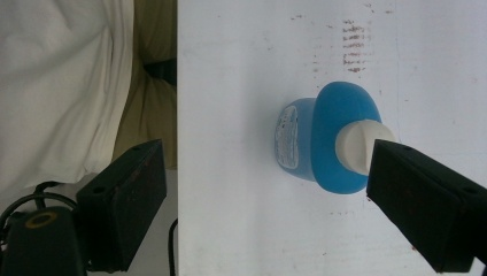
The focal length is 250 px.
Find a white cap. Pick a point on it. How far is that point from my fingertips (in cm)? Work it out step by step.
Where the fingertips would meet: at (262, 152), depth ≈ 11.2 cm
White cap: at (358, 133), depth ≈ 14.5 cm
Ahead = object depth − fingertip depth = 14.5 − 11.2 = 3.3 cm
Right of the fingertips ≈ 5.9 cm
Down from the fingertips ≈ -0.9 cm
Distance = √(ahead² + right² + down²) = √(3.3² + 5.9² + (-0.9)²) = 6.8 cm
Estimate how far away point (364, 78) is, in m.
0.341
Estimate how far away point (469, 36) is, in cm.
34.8
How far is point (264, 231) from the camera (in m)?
0.334
